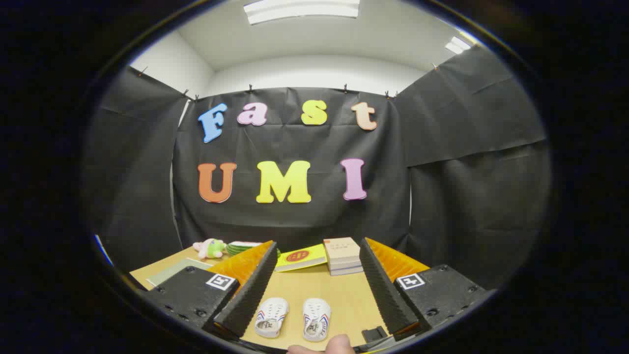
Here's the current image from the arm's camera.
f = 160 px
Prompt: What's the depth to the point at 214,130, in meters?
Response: 0.928 m

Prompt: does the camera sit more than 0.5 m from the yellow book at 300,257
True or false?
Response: true

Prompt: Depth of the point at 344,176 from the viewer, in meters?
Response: 0.973 m

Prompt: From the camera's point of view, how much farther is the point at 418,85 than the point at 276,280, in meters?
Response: 0.197 m

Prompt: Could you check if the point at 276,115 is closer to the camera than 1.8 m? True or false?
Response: true

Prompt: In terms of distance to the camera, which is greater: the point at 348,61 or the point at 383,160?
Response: the point at 348,61

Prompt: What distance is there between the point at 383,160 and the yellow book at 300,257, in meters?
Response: 0.832 m

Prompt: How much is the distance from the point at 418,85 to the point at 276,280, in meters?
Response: 1.557 m

